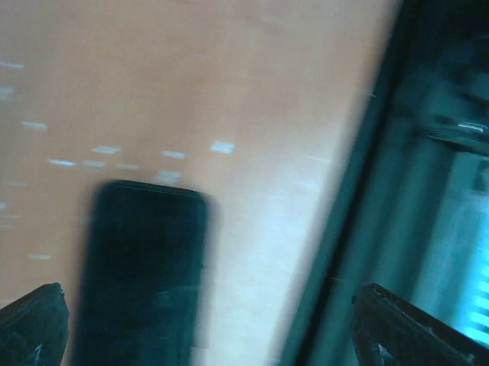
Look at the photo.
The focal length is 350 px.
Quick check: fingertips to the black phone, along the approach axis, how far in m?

0.096 m

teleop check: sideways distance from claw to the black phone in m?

left by 0.041 m

